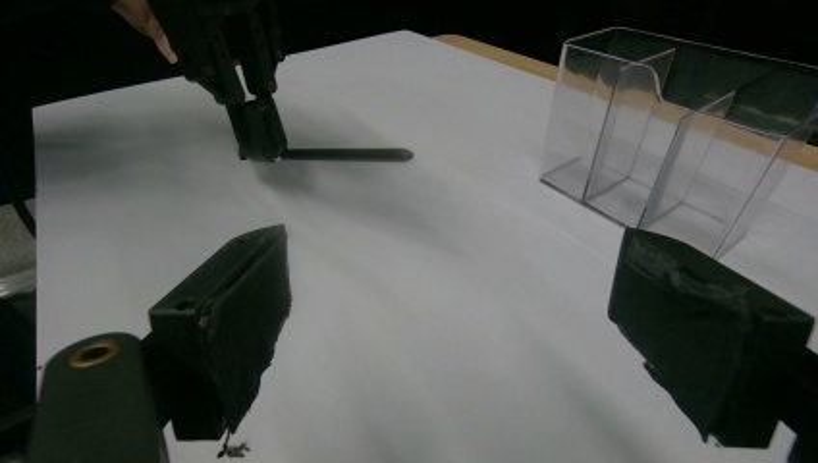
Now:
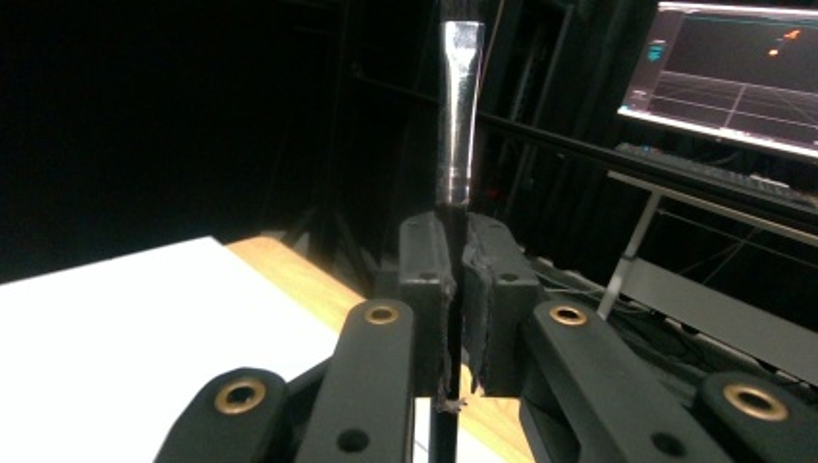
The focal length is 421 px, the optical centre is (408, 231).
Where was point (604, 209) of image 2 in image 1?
out of view
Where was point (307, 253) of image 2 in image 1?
hidden
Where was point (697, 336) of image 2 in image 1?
out of view
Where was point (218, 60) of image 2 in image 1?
out of view
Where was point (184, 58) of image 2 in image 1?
out of view
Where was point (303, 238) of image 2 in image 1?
hidden
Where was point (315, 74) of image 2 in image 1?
out of view
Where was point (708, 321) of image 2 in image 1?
out of view
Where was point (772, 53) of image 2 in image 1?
out of view
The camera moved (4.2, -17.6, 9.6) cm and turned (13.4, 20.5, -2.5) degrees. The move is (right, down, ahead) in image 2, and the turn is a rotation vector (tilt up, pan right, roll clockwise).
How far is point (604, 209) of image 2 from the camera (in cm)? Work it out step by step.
In image 1: out of view, so can't triangulate
Depth ≈ 203.0 cm
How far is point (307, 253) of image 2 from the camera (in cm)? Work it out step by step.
In image 1: hidden, so can't triangulate
Depth ≈ 166.8 cm
